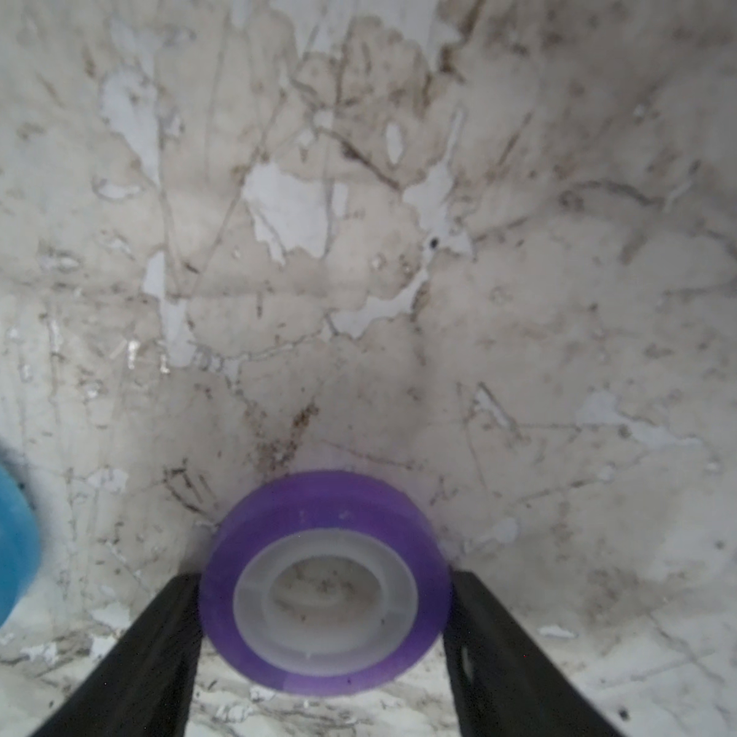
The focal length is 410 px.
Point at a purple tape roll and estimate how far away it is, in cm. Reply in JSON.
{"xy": [319, 633], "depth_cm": 9.4}
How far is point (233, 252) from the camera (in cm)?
7.1
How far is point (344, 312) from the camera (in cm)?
7.5
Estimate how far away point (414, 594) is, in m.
0.084
